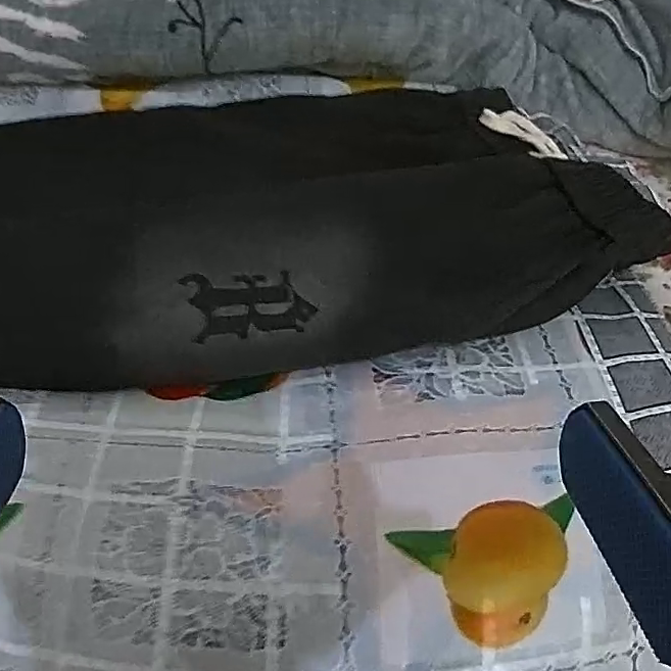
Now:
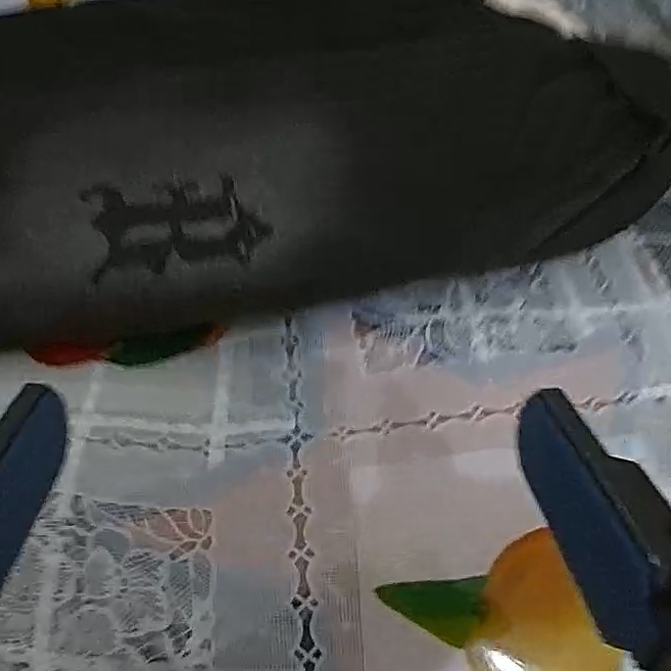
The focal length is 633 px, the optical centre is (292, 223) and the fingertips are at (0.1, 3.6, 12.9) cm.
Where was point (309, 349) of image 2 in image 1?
[343, 390]
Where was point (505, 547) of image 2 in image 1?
[469, 511]
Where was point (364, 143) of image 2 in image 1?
[383, 248]
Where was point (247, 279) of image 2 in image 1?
[304, 344]
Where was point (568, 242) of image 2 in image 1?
[524, 321]
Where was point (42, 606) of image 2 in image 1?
[169, 550]
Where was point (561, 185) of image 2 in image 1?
[520, 279]
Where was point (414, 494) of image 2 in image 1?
[412, 480]
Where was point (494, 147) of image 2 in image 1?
[476, 252]
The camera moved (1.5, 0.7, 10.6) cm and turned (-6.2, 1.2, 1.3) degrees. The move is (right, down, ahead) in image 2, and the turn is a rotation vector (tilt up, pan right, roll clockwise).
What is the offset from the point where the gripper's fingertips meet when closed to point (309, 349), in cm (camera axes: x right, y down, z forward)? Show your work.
Same point in image 1: (343, 390)
Lens distortion: too large to triangulate
Estimated depth ≈ 20.8 cm
Right of the camera = (x - centre x) * depth / focal length = (309 - 292) * 20.8 / 633 = 0.6 cm
Down from the camera = (y - centre y) * depth / focal length = (349 - 223) * 20.8 / 633 = 4.1 cm
Offset = (right, down, depth) - fingertips = (0.6, 4.1, 20.8) - (0.1, 3.6, 12.9) = (0.5, 0.5, 7.9) cm
Between the fingers? no
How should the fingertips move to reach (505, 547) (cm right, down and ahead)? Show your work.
Same point in image 1: (469, 511)
Lens distortion: noticeable, but triangulation still works here
Without the rotation = (469, 511) rotated by (6.2, -1.2, -1.3) degrees = (453, 427)
Parallax in y = 427 - 547 = -120 px
Pixels from centre = 427 - 223 = 204 px
Depth = (focal length * move down - pixels from centre * move ahead) / parallax = (633 * 0.7 - 204 * 10.6) / (-120) = (443.1 - 2162.4) / (-120) = -1719.3 / (-120) = 14.3 cm
Right of the camera ≈ 5.5 cm
Down from the camera ≈ 8.5 cm
Offset = (right, down, depth) - fingertips = (5.5, 8.5, 14.3) - (0.1, 3.6, 12.9) = (5.4, 4.9, 1.4) cm
Between the fingers? no
